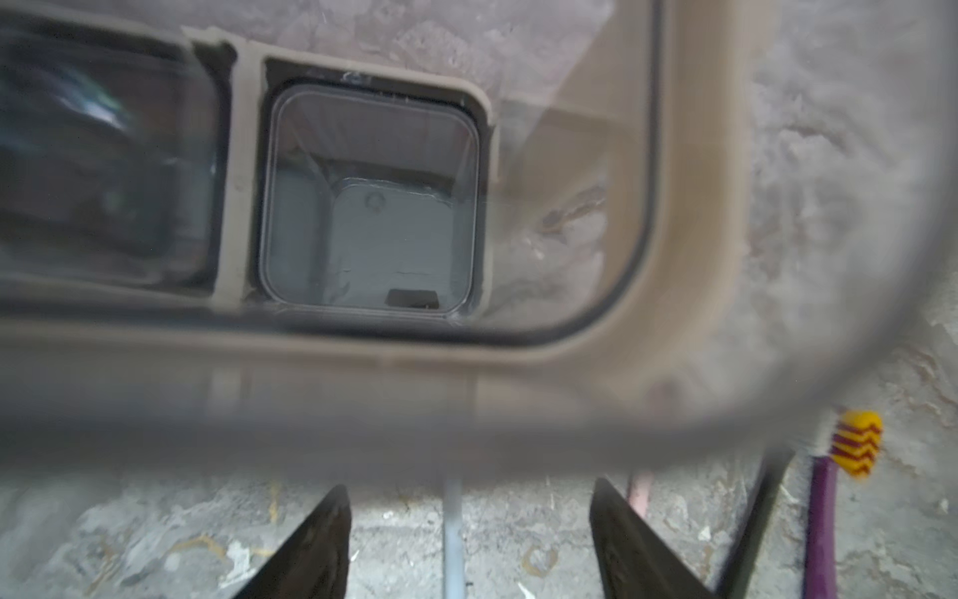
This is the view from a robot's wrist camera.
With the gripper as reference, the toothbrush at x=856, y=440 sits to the right.
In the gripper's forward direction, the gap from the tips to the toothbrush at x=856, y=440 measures 1.5 inches.
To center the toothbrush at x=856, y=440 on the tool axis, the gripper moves 6.3 inches right and 0.8 inches down.
